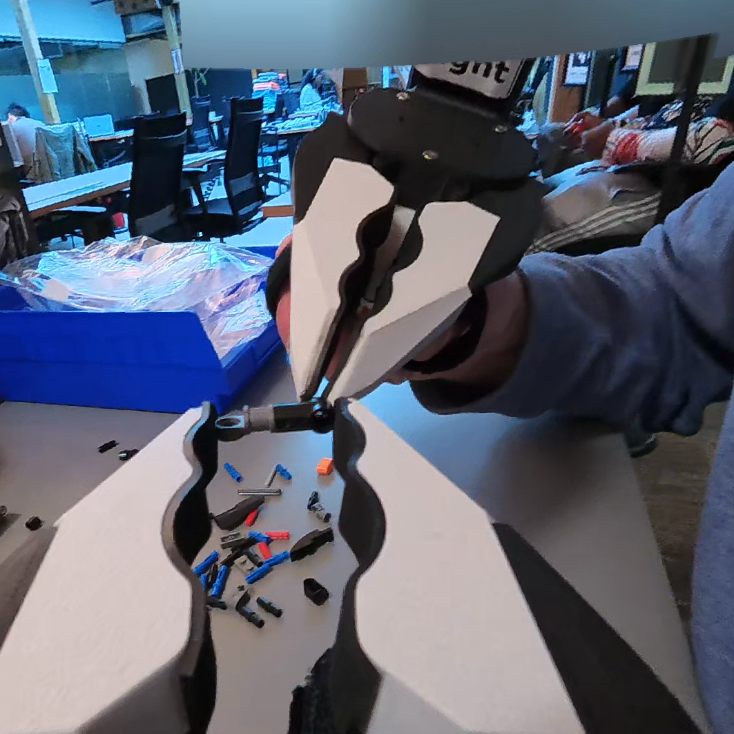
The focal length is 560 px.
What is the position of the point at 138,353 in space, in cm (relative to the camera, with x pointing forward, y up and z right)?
(47.1, 1.0, -20.4)

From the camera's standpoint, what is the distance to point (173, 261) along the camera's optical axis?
0.529 meters

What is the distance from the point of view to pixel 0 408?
525 millimetres

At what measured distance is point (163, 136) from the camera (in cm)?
231.9

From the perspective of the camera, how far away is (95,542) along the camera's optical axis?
80 millimetres

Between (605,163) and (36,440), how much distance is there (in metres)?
2.134

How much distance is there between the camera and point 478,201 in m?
0.222

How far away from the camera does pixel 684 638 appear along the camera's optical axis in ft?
0.896

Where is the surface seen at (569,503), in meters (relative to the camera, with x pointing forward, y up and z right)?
(0.370, -0.091, 0.124)

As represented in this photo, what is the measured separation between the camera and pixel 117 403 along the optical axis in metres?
0.510

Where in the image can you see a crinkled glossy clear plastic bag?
[145,271]

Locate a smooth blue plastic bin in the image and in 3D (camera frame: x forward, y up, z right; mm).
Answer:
[102, 364], at (486, 2, -246)

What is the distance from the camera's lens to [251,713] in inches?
8.94
